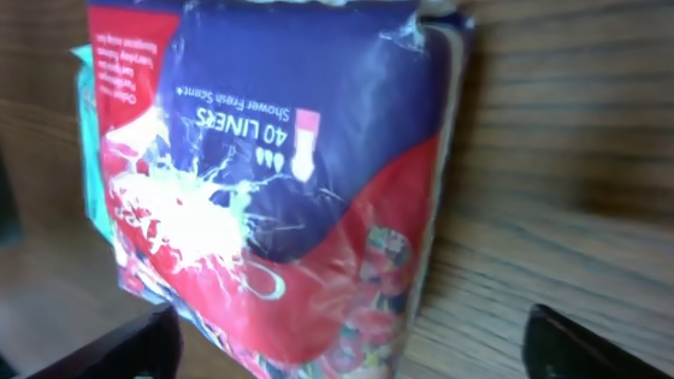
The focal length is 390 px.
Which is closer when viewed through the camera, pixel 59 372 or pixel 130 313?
pixel 59 372

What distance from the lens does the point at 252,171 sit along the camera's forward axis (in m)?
0.10

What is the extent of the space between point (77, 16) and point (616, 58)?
0.27 m

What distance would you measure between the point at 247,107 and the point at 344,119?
0.03m

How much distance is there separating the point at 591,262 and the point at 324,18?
10.4 cm

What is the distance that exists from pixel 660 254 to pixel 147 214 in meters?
0.15

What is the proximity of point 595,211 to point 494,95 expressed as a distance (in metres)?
0.04

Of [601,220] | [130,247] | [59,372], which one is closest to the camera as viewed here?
[59,372]

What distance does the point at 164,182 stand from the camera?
118 mm

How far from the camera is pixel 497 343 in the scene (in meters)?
0.14

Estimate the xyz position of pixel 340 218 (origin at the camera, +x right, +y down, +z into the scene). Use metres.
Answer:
(0.001, 0.007, 0.096)

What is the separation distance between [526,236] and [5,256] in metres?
0.53

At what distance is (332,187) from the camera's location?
94 mm

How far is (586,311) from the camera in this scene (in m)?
0.12

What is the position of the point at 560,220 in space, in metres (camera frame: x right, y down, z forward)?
(0.068, 0.010, 0.116)

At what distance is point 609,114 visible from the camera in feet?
0.33

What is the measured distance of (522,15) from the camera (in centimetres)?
10.7

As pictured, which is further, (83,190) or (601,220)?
(83,190)

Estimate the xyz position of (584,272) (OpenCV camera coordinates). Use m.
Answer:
(0.076, 0.025, 0.117)

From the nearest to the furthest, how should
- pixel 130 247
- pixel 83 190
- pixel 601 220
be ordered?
pixel 601 220, pixel 130 247, pixel 83 190

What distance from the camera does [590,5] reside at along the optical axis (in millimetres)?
98

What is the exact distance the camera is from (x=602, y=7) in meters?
0.10

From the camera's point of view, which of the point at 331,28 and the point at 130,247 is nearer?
the point at 331,28
